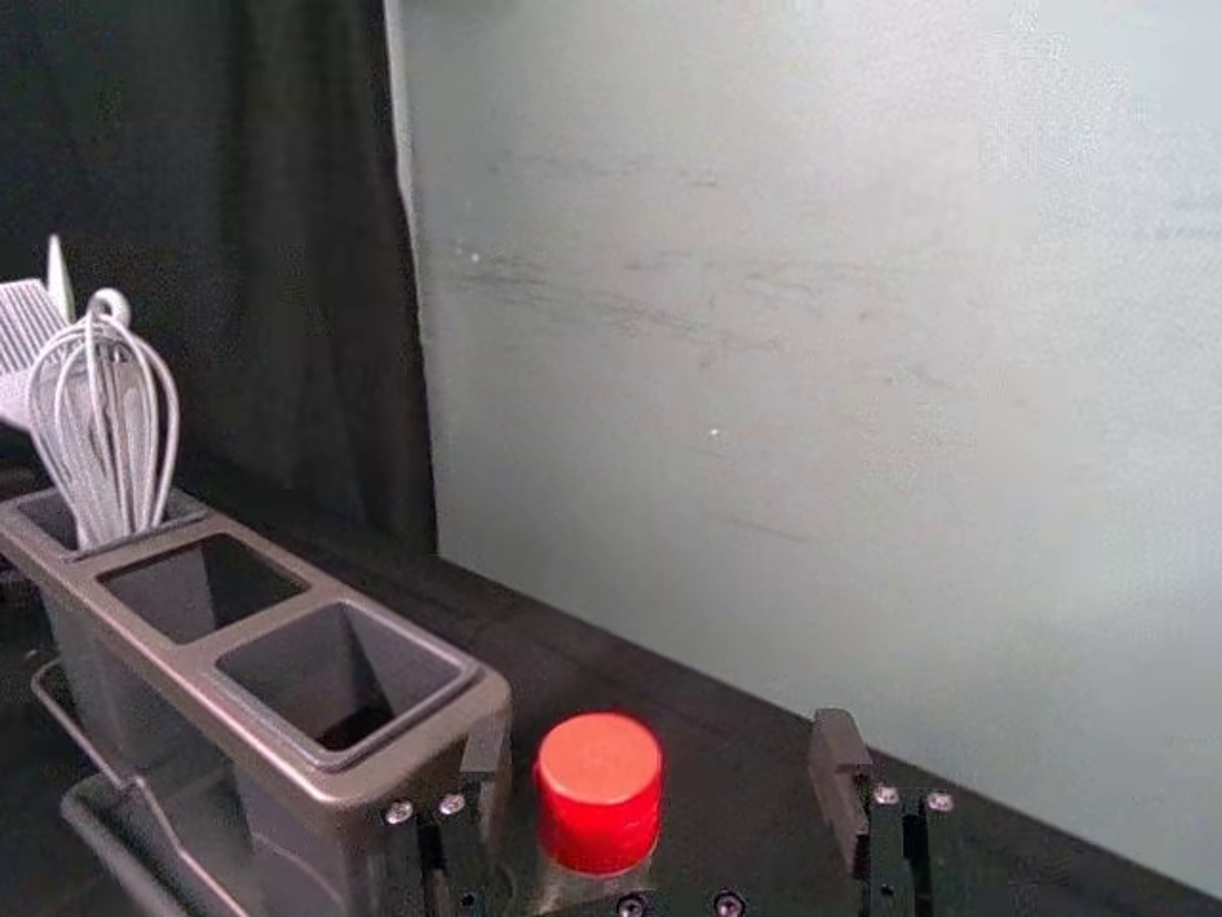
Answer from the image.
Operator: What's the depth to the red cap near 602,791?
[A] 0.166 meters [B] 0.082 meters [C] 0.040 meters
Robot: [A]
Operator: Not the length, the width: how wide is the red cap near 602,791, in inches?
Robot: 1.1 inches
